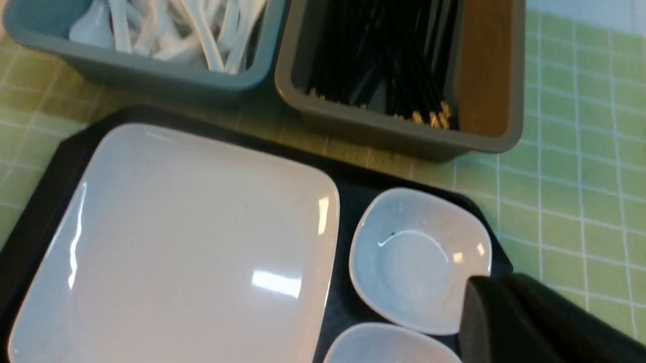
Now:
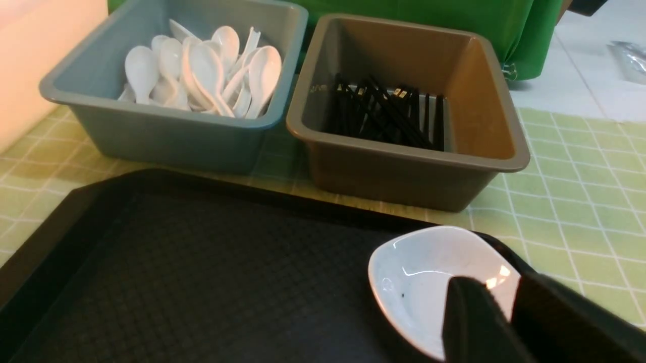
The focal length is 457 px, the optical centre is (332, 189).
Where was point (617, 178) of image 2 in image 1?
[616, 121]
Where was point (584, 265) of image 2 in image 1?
[550, 226]
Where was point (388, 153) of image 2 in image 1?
[377, 131]
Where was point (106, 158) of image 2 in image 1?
[89, 83]
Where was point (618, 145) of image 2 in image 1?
[631, 76]
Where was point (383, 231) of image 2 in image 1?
[366, 185]
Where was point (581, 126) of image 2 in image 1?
[600, 46]
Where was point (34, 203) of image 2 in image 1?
[25, 143]
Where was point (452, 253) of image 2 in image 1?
[427, 219]
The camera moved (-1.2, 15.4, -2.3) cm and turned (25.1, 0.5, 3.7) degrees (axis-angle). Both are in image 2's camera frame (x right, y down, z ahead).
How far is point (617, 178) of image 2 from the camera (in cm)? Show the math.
In image 1: (616, 121)
Lens distortion: small
With the camera's turn undone = (616, 121) rotated by (-25.1, -0.5, -3.7) degrees = (619, 306)
Parallax in y = 306 - 178 = 128 px
Pixels from centre = 306 - 189 = 117 px
Depth = (focal length × move down - pixels from centre × move ahead) / parallax = (457 × 15.4 - 117 × (-2.3)) / 128 = (7037.8 - (-269.1)) / 128 = 7306.9 / 128 = 57.1 cm
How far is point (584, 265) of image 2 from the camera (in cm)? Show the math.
In image 1: (550, 226)
Lens distortion: small
With the camera's turn undone = (550, 226) rotated by (-25.1, -0.5, -3.7) degrees = (584, 432)
Parallax in y = 432 - 265 = 167 px
Pixels from centre = 432 - 189 = 243 px
Depth = (focal length × move down - pixels from centre × move ahead) / parallax = (457 × 15.4 - 243 × (-2.3)) / 167 = (7037.8 - (-558.9)) / 167 = 7596.7 / 167 = 45.5 cm
